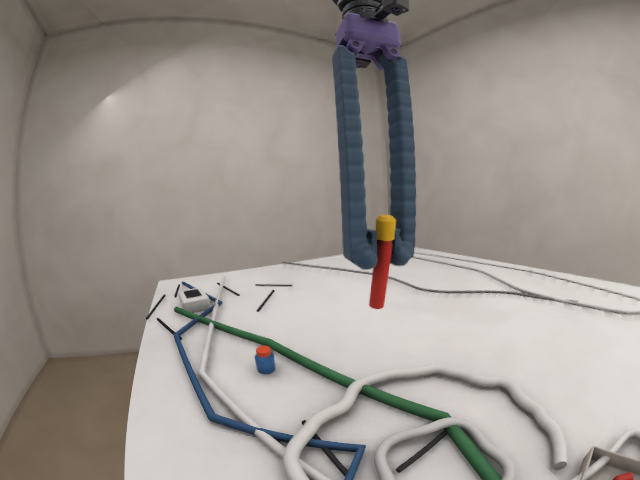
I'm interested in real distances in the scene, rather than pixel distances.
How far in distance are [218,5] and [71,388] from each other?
2.852 meters

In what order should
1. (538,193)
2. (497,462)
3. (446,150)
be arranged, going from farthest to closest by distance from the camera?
1. (446,150)
2. (538,193)
3. (497,462)

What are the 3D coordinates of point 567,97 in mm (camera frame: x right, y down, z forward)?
(1553, -894, 872)

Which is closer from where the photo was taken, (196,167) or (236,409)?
(236,409)

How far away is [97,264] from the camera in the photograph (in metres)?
1.281

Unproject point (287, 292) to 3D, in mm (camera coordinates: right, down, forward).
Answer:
(-93, 150, 718)

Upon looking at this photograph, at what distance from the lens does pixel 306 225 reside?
2.070 metres

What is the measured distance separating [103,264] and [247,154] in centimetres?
132.2

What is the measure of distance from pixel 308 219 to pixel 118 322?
5.609 feet

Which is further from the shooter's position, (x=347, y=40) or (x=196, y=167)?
(x=196, y=167)

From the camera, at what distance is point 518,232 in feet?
4.541

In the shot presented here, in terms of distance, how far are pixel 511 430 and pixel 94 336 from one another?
87.91 inches

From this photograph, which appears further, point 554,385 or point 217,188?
point 217,188

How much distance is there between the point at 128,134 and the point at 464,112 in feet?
8.109

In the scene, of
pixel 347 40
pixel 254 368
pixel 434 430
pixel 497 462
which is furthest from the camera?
pixel 254 368

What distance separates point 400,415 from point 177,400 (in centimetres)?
29.2

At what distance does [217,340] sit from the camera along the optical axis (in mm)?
440

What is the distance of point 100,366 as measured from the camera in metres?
1.161

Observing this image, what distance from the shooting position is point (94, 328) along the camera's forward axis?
1.270m

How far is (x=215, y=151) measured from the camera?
64.54 inches

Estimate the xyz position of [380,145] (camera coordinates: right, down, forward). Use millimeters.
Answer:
(604, -943, 2384)

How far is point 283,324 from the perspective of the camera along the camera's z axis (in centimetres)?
51.7

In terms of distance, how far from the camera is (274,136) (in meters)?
1.846
